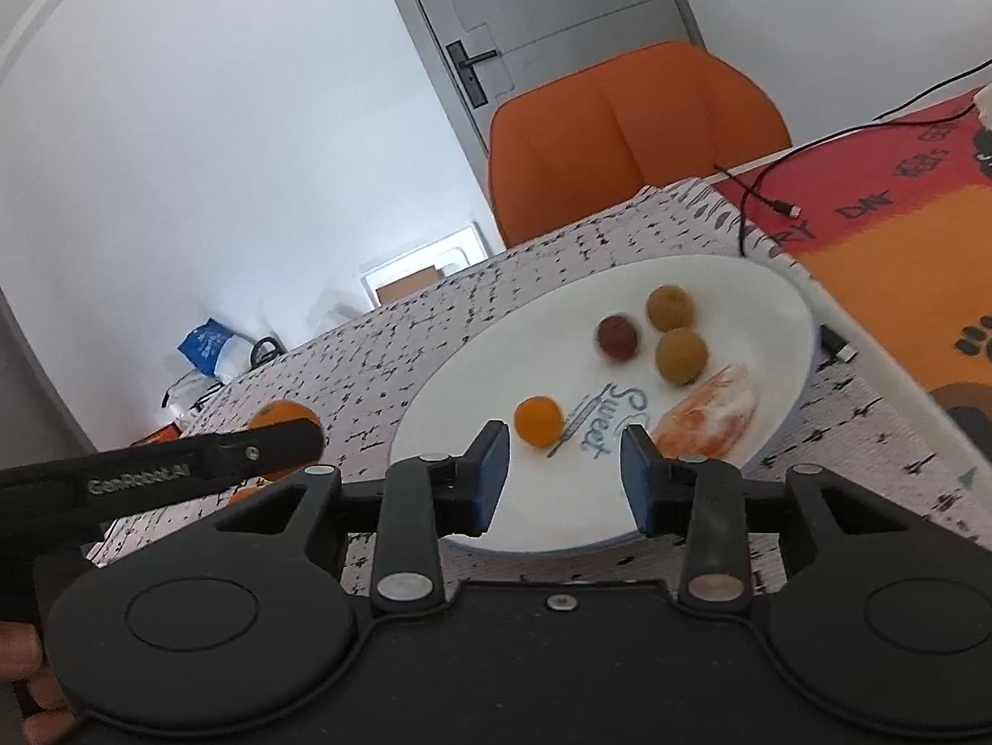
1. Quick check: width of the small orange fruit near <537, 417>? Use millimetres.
Around 24 mm
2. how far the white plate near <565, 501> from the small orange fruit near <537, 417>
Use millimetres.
Around 46 mm
